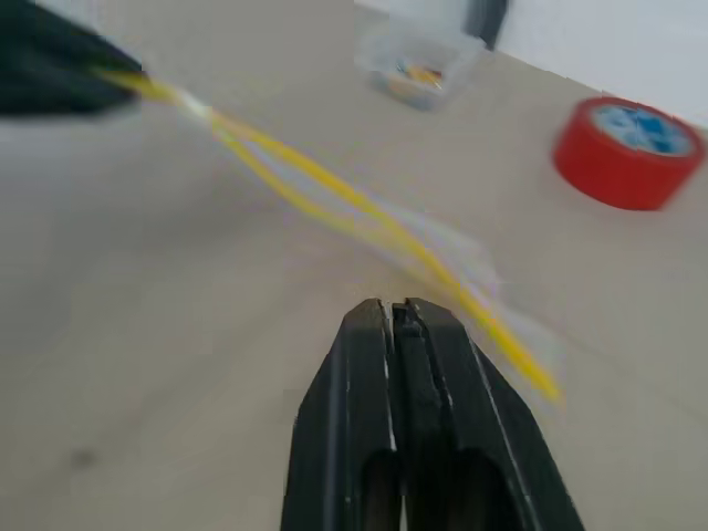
What's the distance to pixel x=320, y=375 from the camera position in inches?

Maybe 3 inches.

Relative to the camera, is pixel x=594, y=184 farther off than pixel x=386, y=381?

yep

Which has the larger depth value, pixel x=407, y=412 or pixel x=383, y=104?

My answer is pixel x=383, y=104.

